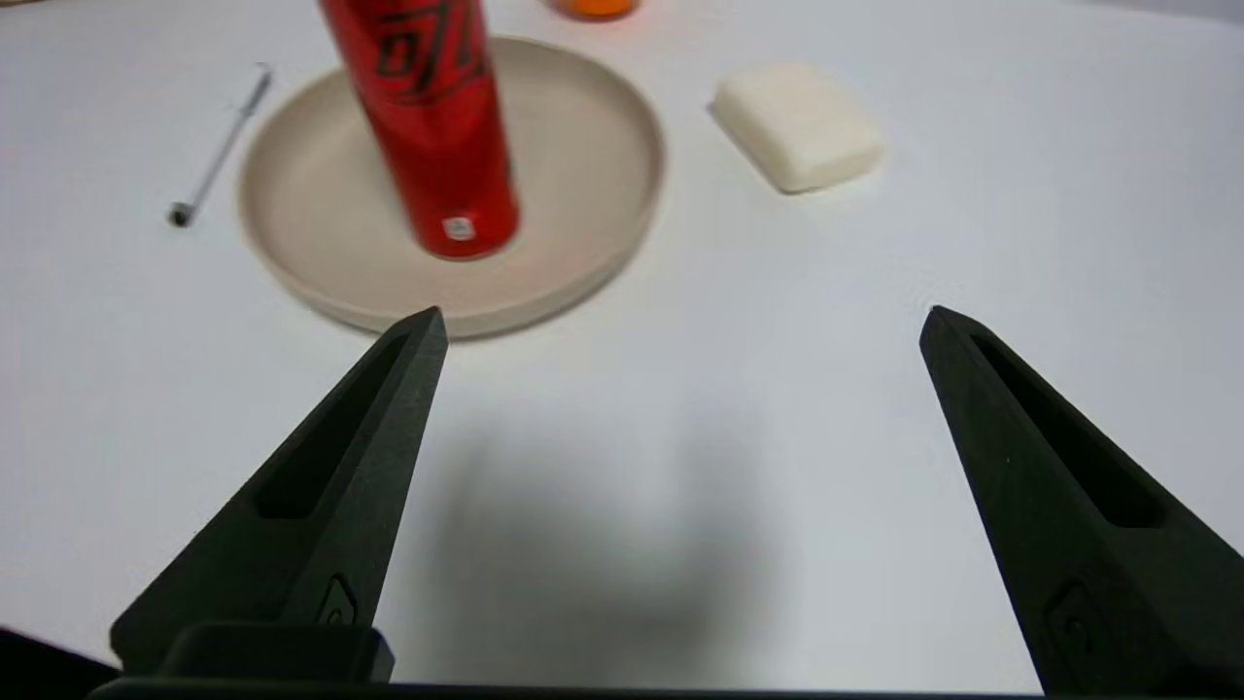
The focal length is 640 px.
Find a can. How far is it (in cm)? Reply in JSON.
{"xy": [412, 42], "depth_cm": 21.8}
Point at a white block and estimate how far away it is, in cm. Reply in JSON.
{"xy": [792, 118], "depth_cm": 35.2}
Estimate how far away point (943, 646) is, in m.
0.22
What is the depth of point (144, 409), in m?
0.27
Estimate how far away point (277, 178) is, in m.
0.33
